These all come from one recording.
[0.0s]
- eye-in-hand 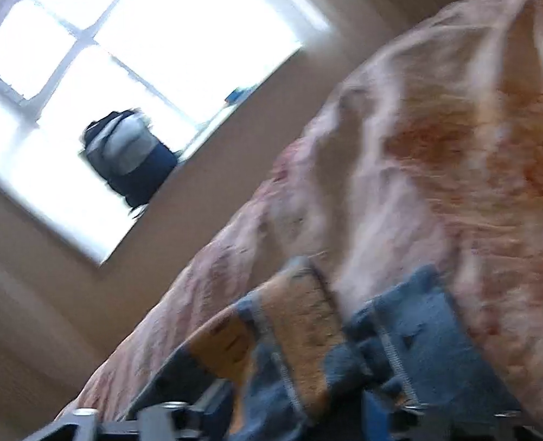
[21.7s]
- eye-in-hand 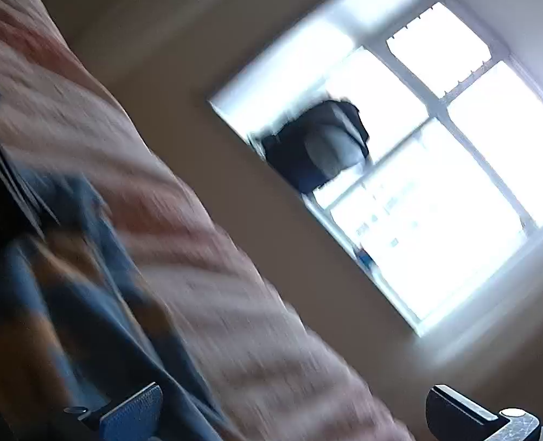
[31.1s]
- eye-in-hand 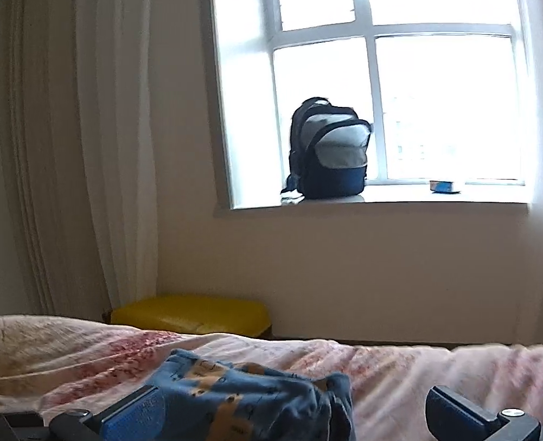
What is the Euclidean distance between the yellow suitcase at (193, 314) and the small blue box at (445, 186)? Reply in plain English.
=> From the yellow suitcase at (193, 314) to the small blue box at (445, 186) it is 4.1 ft.
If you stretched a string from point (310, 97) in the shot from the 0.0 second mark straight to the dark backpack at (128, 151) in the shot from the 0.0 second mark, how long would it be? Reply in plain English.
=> distance from point (310, 97) in the shot from the 0.0 second mark to the dark backpack at (128, 151) in the shot from the 0.0 second mark is roughly 2.5 ft
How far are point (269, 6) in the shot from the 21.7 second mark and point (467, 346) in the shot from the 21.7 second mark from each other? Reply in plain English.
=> The distance of point (269, 6) in the shot from the 21.7 second mark from point (467, 346) in the shot from the 21.7 second mark is about 5.4 ft.
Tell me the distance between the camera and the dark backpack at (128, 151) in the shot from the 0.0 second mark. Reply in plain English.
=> Seen from the camera, the dark backpack at (128, 151) in the shot from the 0.0 second mark lies at a depth of 5.3 ft.
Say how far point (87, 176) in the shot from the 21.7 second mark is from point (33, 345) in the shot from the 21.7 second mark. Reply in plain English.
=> A string stretched from point (87, 176) in the shot from the 21.7 second mark to point (33, 345) in the shot from the 21.7 second mark would measure 0.5 ft.
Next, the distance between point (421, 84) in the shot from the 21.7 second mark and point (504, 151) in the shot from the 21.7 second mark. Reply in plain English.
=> The distance of point (421, 84) in the shot from the 21.7 second mark from point (504, 151) in the shot from the 21.7 second mark is about 2.0 ft.
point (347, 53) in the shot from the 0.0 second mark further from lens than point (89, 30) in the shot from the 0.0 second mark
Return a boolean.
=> false
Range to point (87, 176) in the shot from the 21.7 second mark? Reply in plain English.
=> Seen from the camera, point (87, 176) in the shot from the 21.7 second mark lies at a depth of 0.9 ft.
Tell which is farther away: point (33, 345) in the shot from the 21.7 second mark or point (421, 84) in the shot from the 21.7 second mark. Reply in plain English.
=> Of point (33, 345) in the shot from the 21.7 second mark and point (421, 84) in the shot from the 21.7 second mark, the camera is farther from point (421, 84) in the shot from the 21.7 second mark.
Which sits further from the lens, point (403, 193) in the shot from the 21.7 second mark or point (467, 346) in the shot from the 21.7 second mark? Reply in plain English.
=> Measured from the camera, the farther of point (467, 346) in the shot from the 21.7 second mark and point (403, 193) in the shot from the 21.7 second mark is point (403, 193) in the shot from the 21.7 second mark.
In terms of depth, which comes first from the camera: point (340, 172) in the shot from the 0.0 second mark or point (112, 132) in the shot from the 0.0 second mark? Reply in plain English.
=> The nearer to the camera, of point (340, 172) in the shot from the 0.0 second mark and point (112, 132) in the shot from the 0.0 second mark, is point (340, 172) in the shot from the 0.0 second mark.
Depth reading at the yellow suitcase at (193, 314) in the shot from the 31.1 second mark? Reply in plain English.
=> Relative to the camera, the yellow suitcase at (193, 314) in the shot from the 31.1 second mark sits at a depth of 5.6 ft.
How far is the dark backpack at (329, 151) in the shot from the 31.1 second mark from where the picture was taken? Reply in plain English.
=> The dark backpack at (329, 151) in the shot from the 31.1 second mark lies at roughly 5.6 ft from the camera.
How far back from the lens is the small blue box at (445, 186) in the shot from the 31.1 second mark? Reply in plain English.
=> In camera coordinates, the small blue box at (445, 186) in the shot from the 31.1 second mark has a depth of 5.6 ft.
